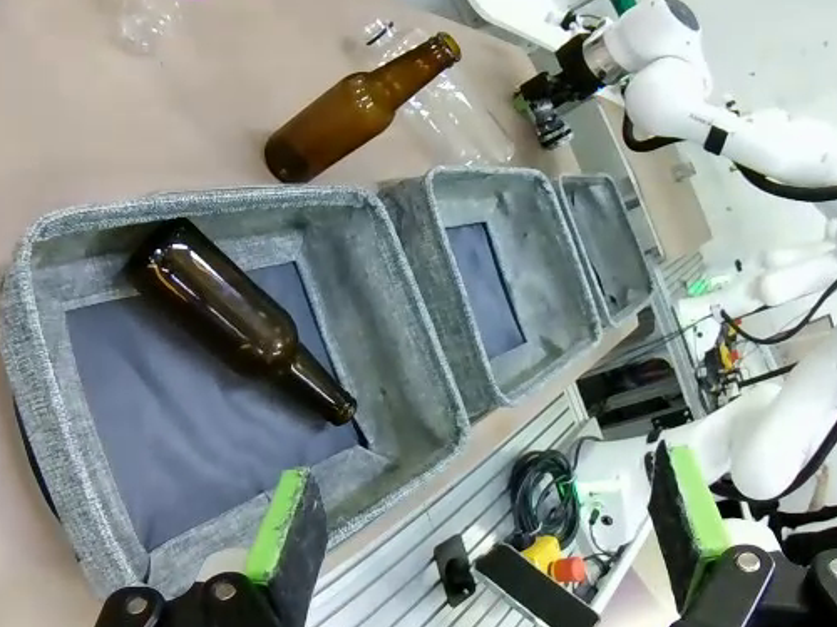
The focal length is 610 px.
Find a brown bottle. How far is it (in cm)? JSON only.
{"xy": [355, 109], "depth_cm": 44.5}
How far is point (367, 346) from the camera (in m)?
0.49
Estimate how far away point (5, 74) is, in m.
0.35
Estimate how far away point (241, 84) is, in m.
0.52
